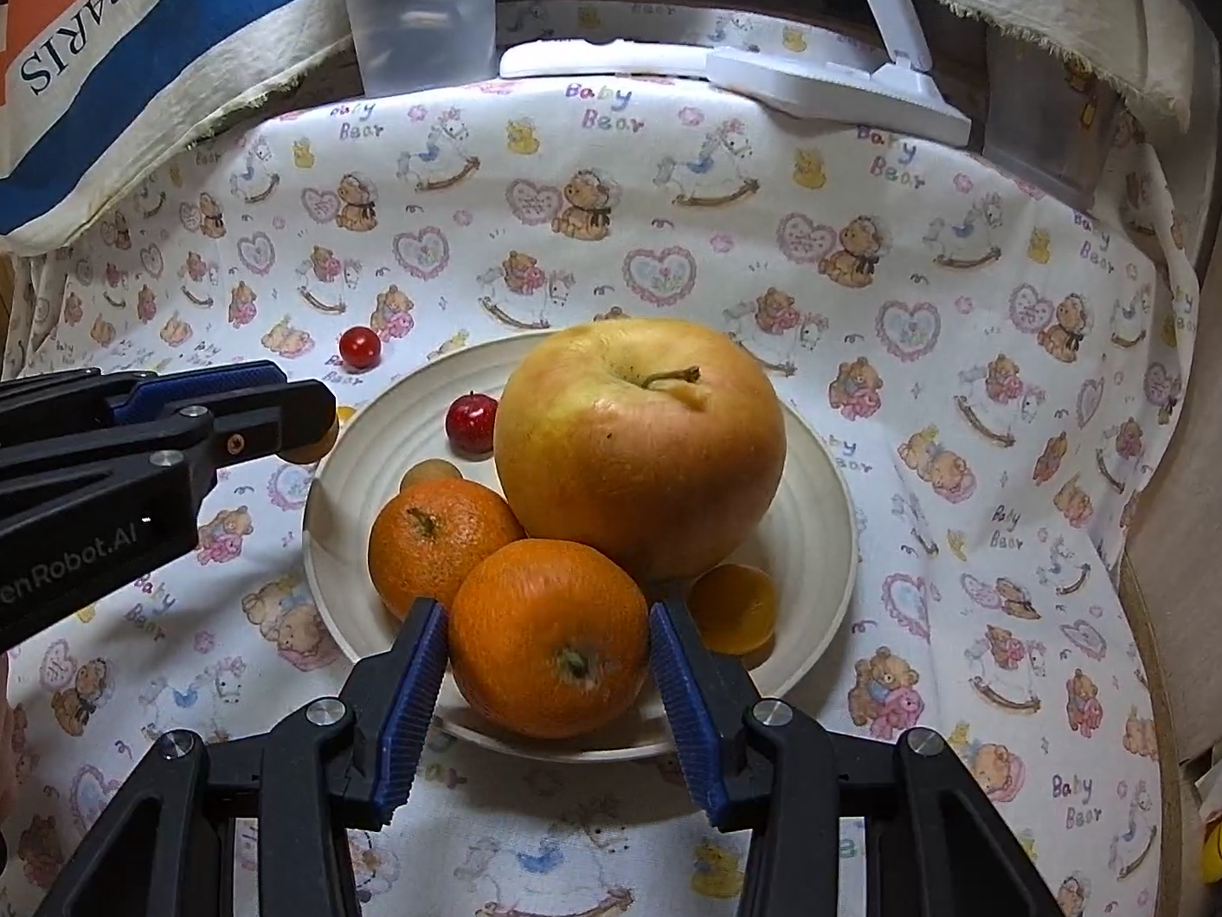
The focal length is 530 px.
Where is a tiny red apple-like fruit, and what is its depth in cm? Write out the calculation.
Location: (472, 423)
Edge pixels: (466, 459), (473, 392)
Span in the image = √((473 − 466)² + (459 − 392)²) = 67 px
True span ≈ 2.8 cm
Distance from the camera = focal length × true span / span in the image = 530 × 2.8 / 67 = 22.1 cm
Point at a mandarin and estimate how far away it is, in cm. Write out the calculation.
Location: (438, 547)
Edge pixels: (376, 589), (485, 485)
Span in the image = √((485 − 376)² + (589 − 485)²) = 151 px
True span ≈ 4.5 cm
Distance from the camera = focal length × true span / span in the image = 530 × 4.5 / 151 = 15.8 cm
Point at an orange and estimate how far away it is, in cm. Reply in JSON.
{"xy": [550, 638], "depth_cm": 10.7}
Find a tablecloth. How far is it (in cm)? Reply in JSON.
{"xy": [940, 339], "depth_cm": 21.0}
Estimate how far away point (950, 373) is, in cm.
21.2
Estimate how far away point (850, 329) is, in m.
0.230
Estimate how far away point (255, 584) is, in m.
0.182
